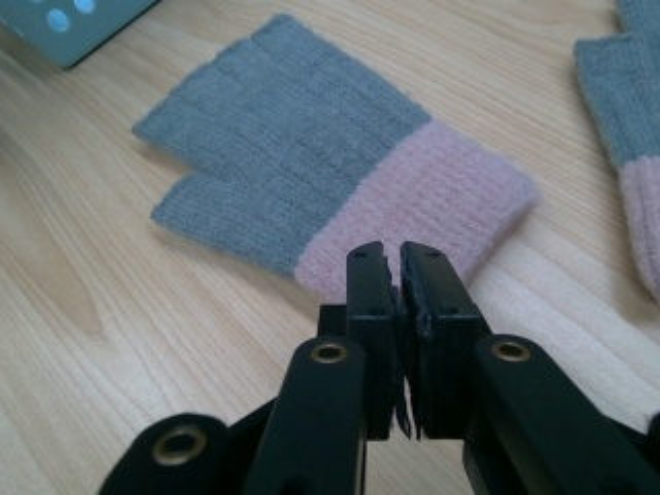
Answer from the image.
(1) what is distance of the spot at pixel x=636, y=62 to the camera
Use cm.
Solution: 17.2cm.
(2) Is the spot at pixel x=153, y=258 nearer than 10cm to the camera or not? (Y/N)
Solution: N.
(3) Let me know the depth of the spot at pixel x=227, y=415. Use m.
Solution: 0.148m.
